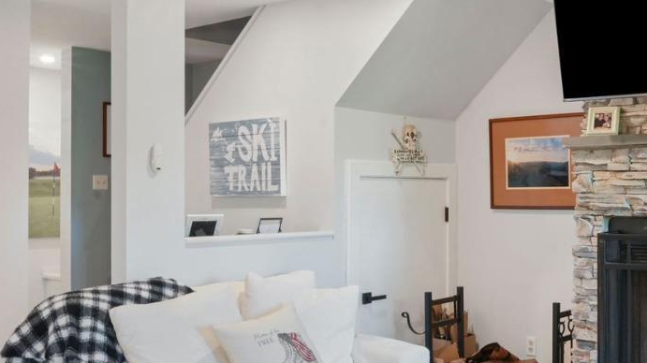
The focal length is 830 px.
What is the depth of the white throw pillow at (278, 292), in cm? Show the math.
Endpoints: (241, 294), (313, 289)
True span ≈ 31.2 cm
Span in the image = √((313 - 241)² + (294 - 289)²) = 72 px
Distance = focal length · true span / span in the image = 830 · 31.2 / 72 = 359.7 cm
